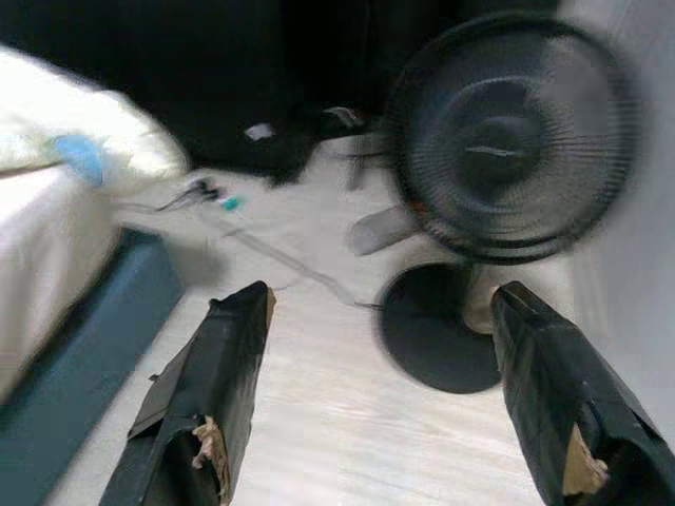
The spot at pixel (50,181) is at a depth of 0.621 m.
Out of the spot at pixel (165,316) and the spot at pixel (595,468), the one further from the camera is the spot at pixel (165,316).
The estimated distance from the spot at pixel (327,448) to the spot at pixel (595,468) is 0.777 m.
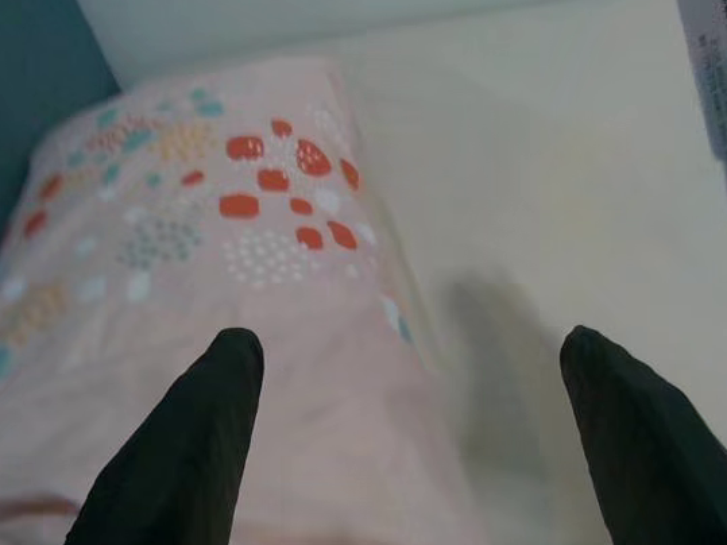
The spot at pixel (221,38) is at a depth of 0.860 m.
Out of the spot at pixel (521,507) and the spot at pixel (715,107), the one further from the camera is the spot at pixel (521,507).
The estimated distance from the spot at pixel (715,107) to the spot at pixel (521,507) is 0.260 m.
